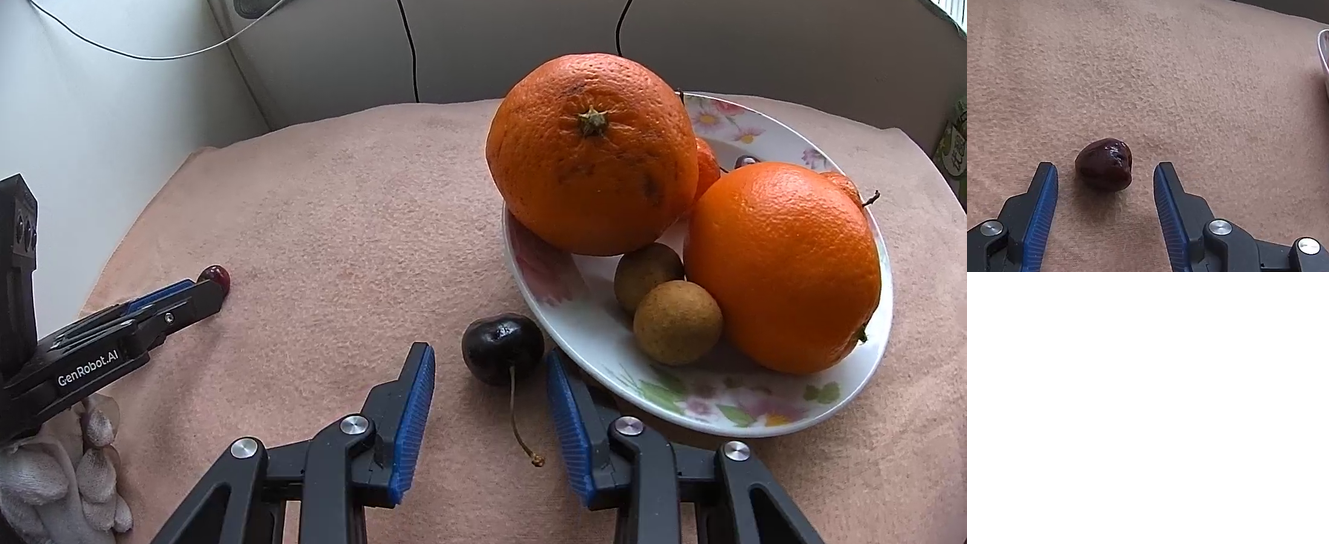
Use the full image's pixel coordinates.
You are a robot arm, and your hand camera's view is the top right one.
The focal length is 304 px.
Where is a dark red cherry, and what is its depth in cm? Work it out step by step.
Pixel: (1103, 163)
Endpoints: (1074, 165), (1132, 165)
Size in pixels = 1132 − 1074 = 58 px
Actual size ≈ 2.4 cm
Depth = focal length × actual size / size in pixels = 304 × 2.4 / 58 = 12.6 cm
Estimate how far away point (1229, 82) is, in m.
0.196
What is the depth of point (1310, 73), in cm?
24.2
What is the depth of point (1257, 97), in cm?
19.4
